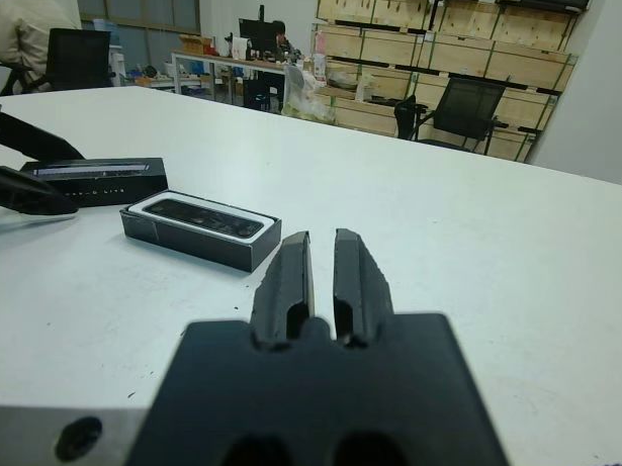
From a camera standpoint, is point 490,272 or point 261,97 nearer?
point 490,272

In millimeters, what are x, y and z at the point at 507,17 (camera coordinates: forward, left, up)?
(2127, -1395, 1533)

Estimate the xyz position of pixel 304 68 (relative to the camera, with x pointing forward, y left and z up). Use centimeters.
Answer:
(279.0, 5.1, 147.7)

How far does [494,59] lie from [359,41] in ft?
3.375

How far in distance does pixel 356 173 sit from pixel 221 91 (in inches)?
147.31

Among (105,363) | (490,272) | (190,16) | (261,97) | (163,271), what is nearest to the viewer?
(105,363)

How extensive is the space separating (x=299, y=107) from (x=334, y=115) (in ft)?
1.140

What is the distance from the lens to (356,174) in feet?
1.429

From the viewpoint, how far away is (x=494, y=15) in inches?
84.61

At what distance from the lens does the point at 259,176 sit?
386 mm

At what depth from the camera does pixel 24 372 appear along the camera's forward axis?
13.7cm

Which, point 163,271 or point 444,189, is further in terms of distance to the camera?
point 444,189

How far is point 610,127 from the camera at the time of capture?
1809 millimetres

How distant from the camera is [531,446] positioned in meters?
0.130

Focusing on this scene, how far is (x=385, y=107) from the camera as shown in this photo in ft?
8.464

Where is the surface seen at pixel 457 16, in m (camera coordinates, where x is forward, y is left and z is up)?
(2.229, -1.077, 1.588)

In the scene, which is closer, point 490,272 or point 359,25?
point 490,272

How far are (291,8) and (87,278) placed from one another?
3.955 meters

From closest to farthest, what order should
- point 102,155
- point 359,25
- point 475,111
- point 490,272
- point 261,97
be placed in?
point 490,272, point 102,155, point 475,111, point 359,25, point 261,97

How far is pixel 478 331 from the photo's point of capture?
192 mm

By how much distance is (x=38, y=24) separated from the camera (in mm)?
1737

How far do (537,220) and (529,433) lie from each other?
322mm

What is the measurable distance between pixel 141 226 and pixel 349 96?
9.081ft
